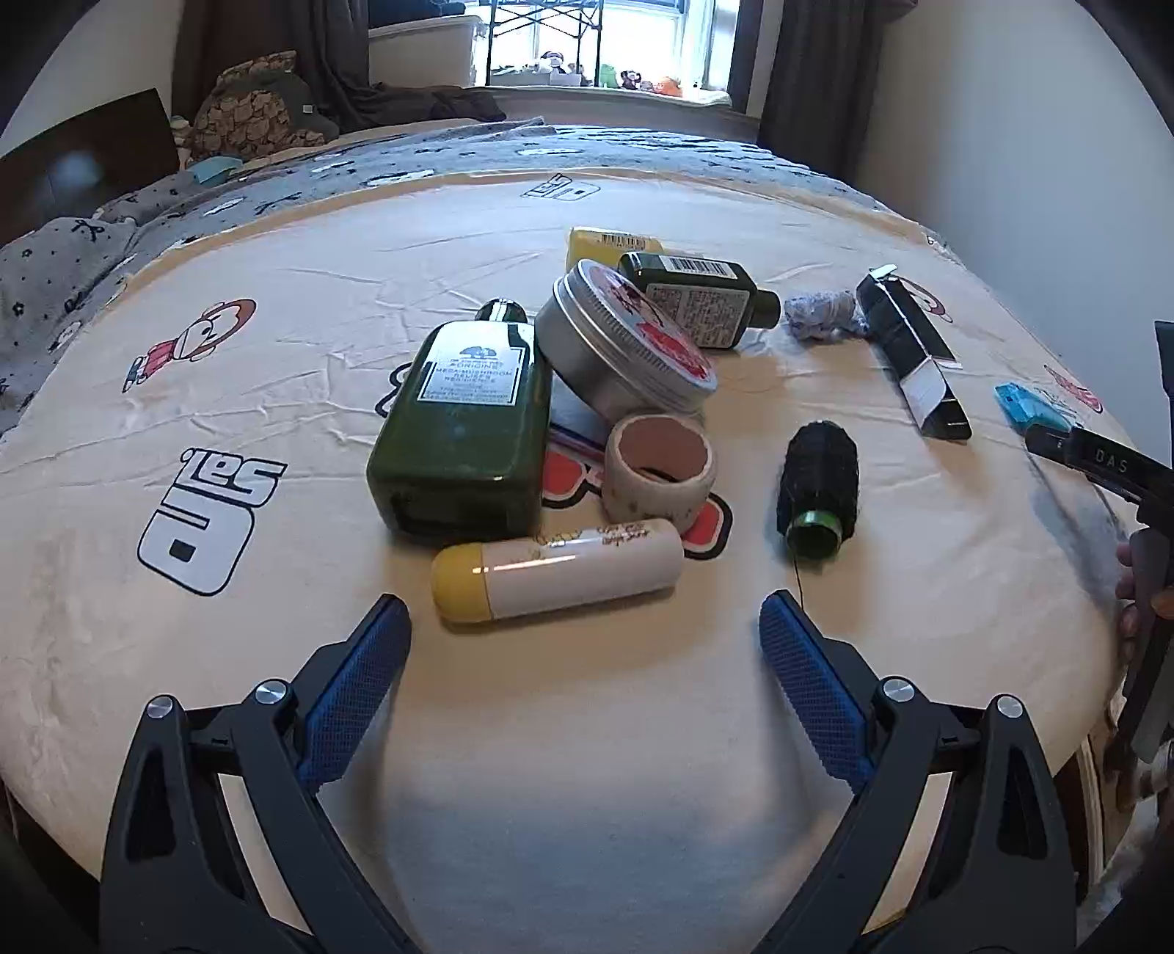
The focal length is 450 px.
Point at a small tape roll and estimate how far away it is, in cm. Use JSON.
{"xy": [658, 488], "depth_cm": 12.2}
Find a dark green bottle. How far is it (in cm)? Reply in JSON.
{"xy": [454, 465], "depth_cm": 11.3}
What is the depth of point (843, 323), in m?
0.23
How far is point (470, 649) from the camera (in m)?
0.11
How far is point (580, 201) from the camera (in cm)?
37.0
